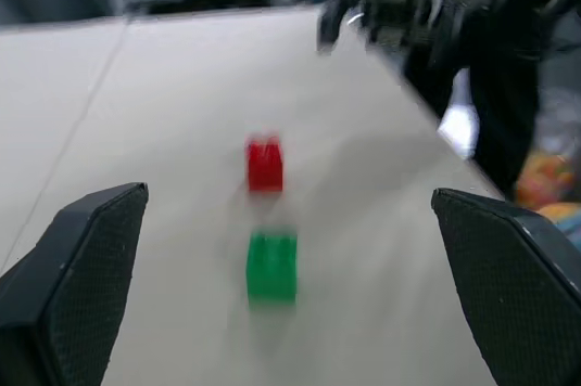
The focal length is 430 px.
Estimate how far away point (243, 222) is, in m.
0.332
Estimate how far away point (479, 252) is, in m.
0.082
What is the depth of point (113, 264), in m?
0.079
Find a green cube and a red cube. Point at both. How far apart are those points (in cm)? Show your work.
Green cube: pixel (273, 265), depth ≈ 26.2 cm
Red cube: pixel (264, 163), depth ≈ 34.8 cm
Difference across the image ≈ 6.5 cm
Depth difference = 34.8 − 26.2 = 8.6 cm
Distance = √(difference across the image² + depth difference²) = √(6.5² + 8.6²) = 10.8 cm
